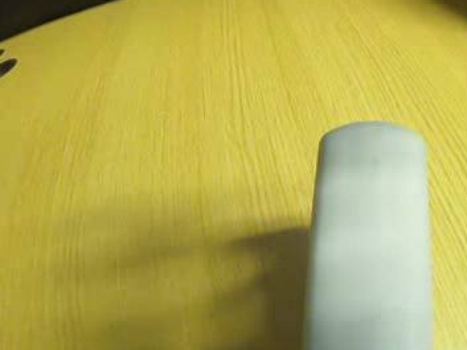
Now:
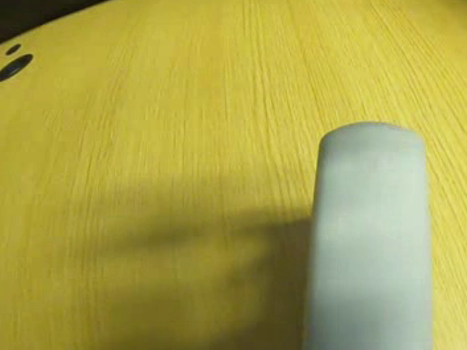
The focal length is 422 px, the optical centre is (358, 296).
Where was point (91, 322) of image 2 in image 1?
[75, 309]
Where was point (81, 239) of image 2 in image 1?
[65, 231]
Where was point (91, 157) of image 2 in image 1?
[75, 154]
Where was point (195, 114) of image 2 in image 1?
[175, 113]
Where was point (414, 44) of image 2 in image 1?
[382, 49]
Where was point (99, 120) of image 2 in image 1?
[83, 120]
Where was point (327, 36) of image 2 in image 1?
[300, 42]
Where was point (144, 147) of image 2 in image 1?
[127, 144]
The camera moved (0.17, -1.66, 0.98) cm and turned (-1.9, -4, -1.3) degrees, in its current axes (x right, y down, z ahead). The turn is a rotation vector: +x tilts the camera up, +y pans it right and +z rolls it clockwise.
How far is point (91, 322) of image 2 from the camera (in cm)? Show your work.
In image 1: (75, 309)
Lens distortion: too large to triangulate
Depth by eye ≈ 17.9 cm
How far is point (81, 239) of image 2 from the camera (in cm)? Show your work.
In image 1: (65, 231)
Lens distortion: too large to triangulate
Depth by eye ≈ 19.3 cm
